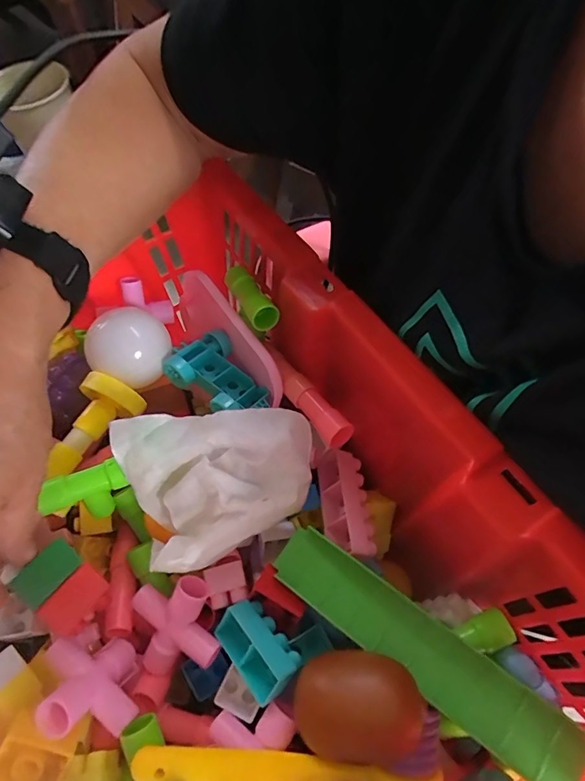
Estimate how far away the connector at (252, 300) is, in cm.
30.4
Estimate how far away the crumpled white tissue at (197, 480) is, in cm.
26.6
